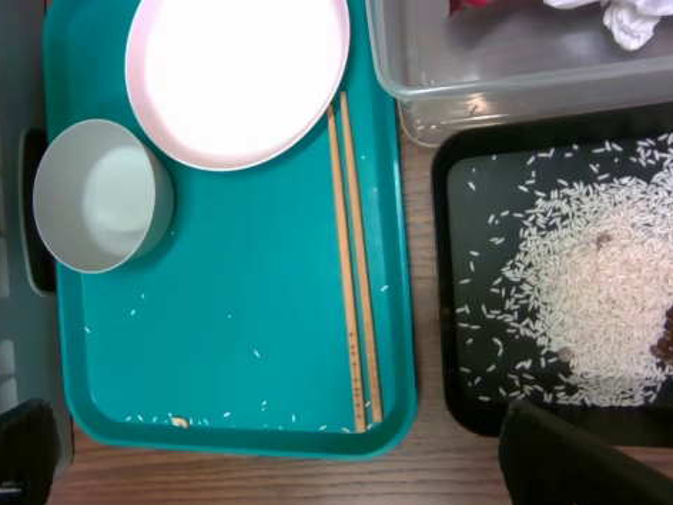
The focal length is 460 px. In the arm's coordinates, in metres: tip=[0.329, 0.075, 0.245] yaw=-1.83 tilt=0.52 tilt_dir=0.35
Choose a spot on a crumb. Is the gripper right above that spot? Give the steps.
Crumb: pixel (177, 420)
Spot straight below the gripper: (385, 302)
Gap right in the picture ~ -0.168 m
Gap up in the picture ~ -0.107 m
Picture right, in the arm's axes = (cos(yaw), sin(yaw)) = (cos(-1.83), sin(-1.83)) = (-0.256, -0.967)
Picture up, in the arm's axes = (-sin(yaw), cos(yaw)) = (0.967, -0.256)
Move = gap right * picture right + gap up * picture up = -0.168 * (-0.256, -0.967) + (-0.107) * (0.967, -0.256) = (-0.060, 0.190) m
Target = tip + move = (0.329, 0.075) + (-0.060, 0.190) = (0.269, 0.265) m
Distance to move = sqrt((-0.060)**2 + 0.190**2) = 0.199 m
Lined up (within 0.02 m)? 0.199 >= 0.02, so no
